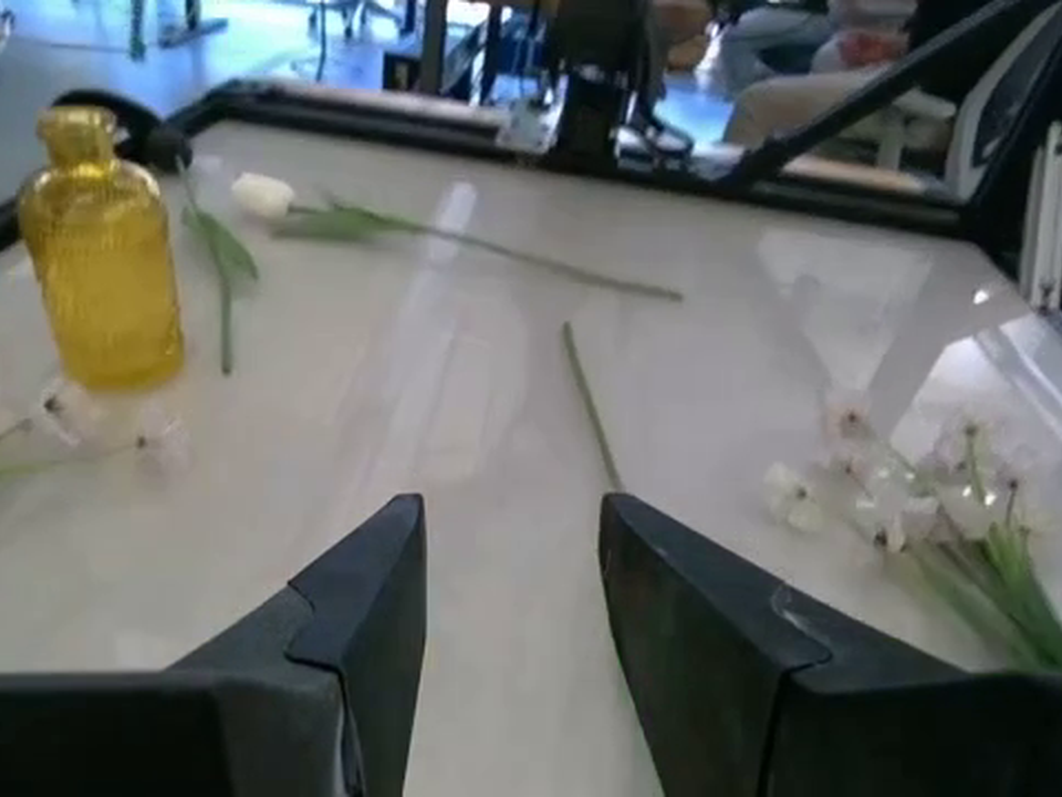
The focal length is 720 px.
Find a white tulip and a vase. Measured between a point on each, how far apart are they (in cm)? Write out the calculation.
White tulip: pixel (264, 198), depth: about 51.0 cm
Vase: pixel (105, 253), depth: about 32.3 cm
Difference in the image plane: about 8.3 cm
Depth difference = 51.0 - 32.3 = 18.7 cm
Distance = sqrt(difference in the image plane^2 + depth difference^2) = sqrt(8.3^2 + 18.7^2) = 20.5 cm
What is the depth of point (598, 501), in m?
0.339
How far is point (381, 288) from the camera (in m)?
0.476
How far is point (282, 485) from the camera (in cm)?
32.5
